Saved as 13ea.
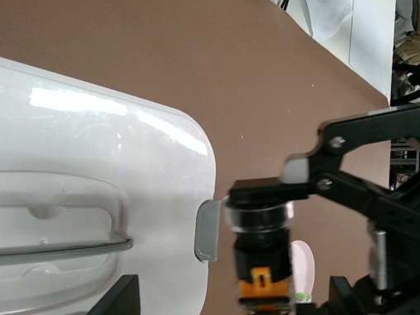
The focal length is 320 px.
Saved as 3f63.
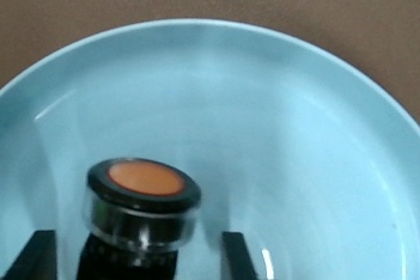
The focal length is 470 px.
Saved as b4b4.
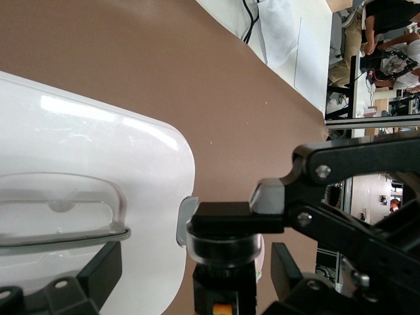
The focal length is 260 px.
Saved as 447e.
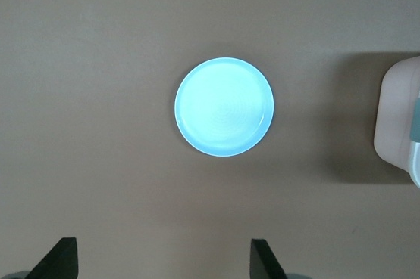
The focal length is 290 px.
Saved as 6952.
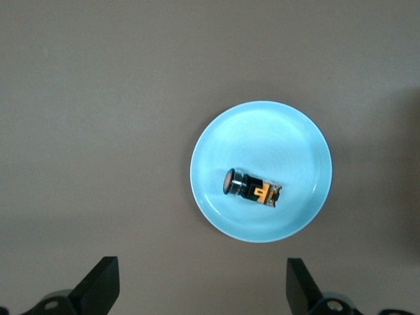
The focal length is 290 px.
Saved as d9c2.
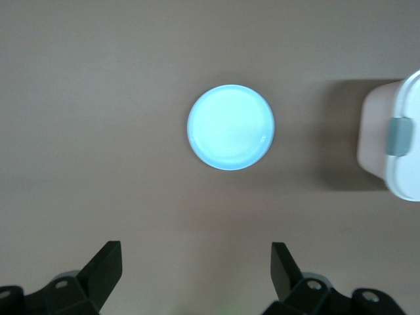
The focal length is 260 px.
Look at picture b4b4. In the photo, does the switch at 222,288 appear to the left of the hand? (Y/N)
N.
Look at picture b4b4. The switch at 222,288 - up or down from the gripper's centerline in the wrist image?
Down.
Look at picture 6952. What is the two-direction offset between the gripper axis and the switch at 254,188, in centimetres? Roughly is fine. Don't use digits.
Five centimetres to the right; two centimetres up.
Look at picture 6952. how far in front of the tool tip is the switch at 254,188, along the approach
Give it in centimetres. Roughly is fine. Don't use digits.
Nineteen centimetres.
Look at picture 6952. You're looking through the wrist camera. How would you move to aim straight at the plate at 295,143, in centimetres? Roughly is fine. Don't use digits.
Eleven centimetres to the right; seven centimetres up.
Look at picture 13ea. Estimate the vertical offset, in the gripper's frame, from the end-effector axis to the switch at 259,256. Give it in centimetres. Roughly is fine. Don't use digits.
Two centimetres up.
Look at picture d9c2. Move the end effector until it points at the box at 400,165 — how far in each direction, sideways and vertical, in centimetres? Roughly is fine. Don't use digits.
Thirty-four centimetres to the right; three centimetres up.
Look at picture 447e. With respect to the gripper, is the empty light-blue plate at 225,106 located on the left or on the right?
Right.
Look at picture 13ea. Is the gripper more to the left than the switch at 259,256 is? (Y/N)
Y.
